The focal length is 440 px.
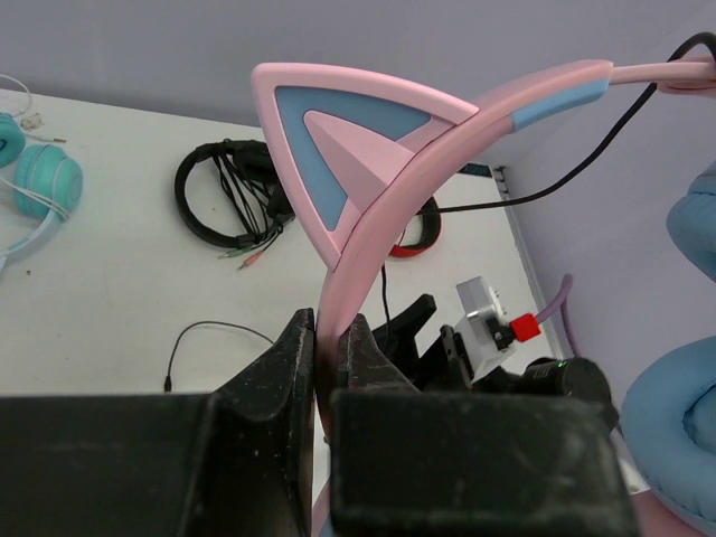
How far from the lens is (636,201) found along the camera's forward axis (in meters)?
0.74

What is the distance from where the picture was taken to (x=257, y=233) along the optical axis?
62.6 cm

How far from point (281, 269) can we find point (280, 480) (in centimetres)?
60.4

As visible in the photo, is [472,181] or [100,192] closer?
[100,192]

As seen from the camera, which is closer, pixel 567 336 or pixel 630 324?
pixel 630 324

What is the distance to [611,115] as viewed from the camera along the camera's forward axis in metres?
0.78

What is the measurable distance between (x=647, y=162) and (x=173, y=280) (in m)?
0.77

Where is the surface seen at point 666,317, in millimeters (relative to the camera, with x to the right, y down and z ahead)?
(511, 72, 701)

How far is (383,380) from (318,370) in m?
0.04

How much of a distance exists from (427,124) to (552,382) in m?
0.32

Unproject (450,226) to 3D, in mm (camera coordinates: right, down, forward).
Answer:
(191, -88, 836)

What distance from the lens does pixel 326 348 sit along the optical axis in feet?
0.41

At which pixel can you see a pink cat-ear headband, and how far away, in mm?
[358, 157], 108 mm

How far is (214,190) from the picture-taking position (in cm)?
66.6

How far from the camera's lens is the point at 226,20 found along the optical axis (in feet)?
1.84

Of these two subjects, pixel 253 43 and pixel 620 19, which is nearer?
pixel 253 43

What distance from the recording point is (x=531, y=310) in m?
0.83

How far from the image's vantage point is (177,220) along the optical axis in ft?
2.05
